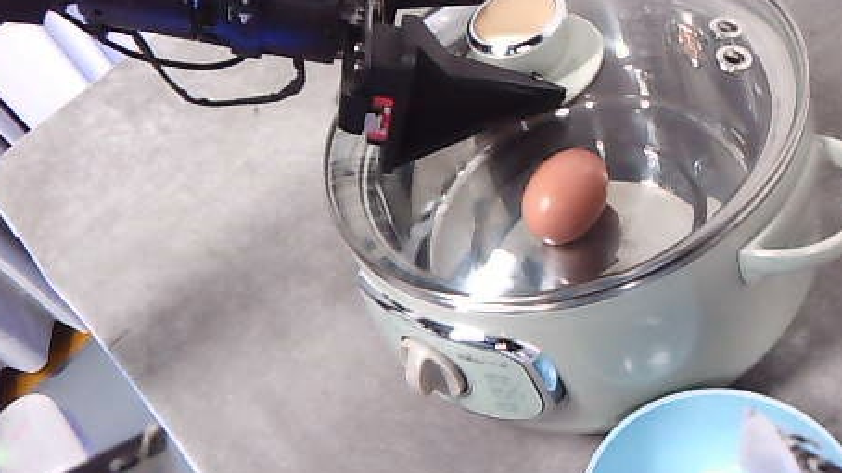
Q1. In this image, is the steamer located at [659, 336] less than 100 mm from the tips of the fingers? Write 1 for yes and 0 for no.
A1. 0

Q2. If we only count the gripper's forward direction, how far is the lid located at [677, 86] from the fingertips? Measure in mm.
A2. 354 mm

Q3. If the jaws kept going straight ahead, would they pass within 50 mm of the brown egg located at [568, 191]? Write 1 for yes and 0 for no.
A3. 0

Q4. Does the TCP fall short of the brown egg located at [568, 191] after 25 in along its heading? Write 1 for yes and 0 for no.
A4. 0

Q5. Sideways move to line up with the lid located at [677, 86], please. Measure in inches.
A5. right by 4.5 in

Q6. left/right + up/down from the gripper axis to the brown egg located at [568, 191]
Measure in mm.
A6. right by 56 mm, down by 45 mm

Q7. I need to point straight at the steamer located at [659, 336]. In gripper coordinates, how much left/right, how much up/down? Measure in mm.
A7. right by 85 mm, down by 81 mm

